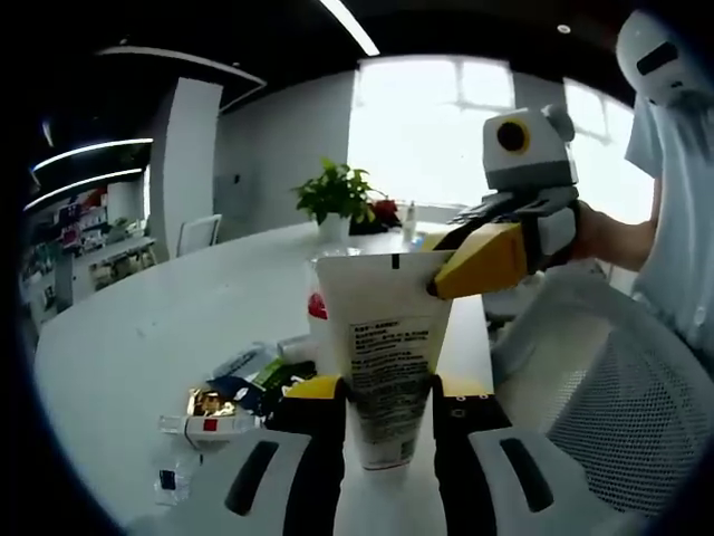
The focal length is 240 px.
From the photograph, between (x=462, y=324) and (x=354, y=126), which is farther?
(x=354, y=126)

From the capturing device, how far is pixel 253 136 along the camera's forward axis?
91.11 inches

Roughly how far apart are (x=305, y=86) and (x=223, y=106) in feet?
4.461

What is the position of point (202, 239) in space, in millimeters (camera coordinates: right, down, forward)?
(-985, -195, 1022)

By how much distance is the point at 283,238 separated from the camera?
1.085 meters

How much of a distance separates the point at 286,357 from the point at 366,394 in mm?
203

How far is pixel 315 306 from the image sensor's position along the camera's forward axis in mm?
175

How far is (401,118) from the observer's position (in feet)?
6.743

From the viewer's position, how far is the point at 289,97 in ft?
6.942

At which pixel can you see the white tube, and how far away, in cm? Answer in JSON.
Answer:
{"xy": [382, 345], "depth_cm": 10.0}

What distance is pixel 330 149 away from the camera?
2.247m

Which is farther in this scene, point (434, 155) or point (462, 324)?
point (434, 155)

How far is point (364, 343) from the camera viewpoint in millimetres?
98

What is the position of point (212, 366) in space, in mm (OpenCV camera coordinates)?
(-234, 128, 249)

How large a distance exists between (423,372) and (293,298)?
41.8cm

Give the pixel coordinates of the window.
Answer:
(446, 130)

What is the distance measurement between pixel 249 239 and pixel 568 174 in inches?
49.32

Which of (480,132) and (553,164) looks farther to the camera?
(480,132)

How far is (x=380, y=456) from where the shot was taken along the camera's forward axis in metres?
0.120
